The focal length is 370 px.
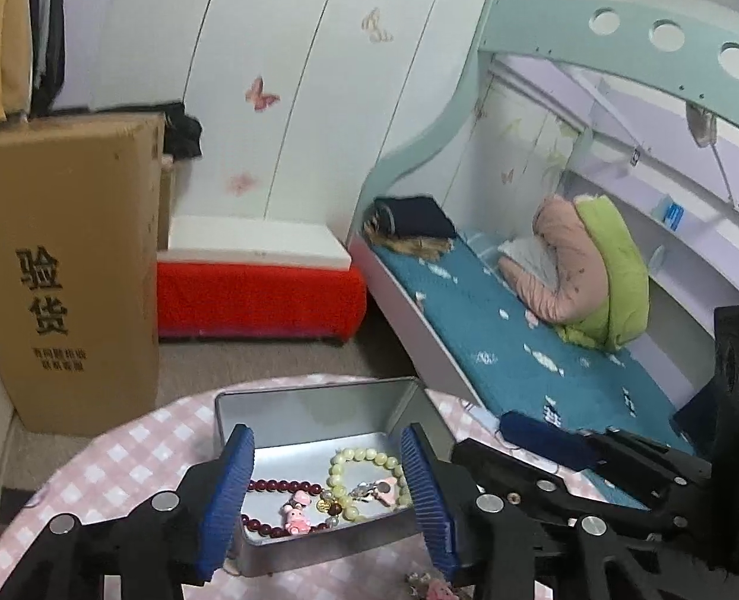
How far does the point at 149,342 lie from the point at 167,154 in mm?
562

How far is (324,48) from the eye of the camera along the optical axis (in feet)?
3.67

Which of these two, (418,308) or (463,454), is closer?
(463,454)

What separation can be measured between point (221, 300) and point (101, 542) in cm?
117.7

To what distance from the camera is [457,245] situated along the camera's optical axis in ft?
5.68

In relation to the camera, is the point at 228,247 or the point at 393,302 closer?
the point at 228,247

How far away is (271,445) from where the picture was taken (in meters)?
0.24

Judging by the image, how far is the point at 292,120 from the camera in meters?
1.25

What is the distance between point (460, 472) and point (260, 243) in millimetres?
1231

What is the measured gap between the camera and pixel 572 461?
151mm

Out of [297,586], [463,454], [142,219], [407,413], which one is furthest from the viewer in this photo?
[142,219]

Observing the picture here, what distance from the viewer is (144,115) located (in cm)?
67.6

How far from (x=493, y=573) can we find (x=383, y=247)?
139.0 cm

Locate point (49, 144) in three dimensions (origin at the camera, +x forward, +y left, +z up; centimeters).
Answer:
(40.6, 52.9, 29.2)

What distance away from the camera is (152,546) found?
0.170 feet

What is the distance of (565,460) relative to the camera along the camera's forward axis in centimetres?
15.4

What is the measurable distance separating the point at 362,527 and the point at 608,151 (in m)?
2.21

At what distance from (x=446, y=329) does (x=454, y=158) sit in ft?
2.98

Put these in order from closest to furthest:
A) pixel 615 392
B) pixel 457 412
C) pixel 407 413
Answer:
pixel 407 413 < pixel 457 412 < pixel 615 392

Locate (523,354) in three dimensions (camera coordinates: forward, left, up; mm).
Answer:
(1093, -494, -162)

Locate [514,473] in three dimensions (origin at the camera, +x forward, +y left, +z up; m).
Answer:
(0.129, -0.061, -0.068)

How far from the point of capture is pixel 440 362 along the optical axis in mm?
1026

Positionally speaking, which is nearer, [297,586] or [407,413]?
[297,586]
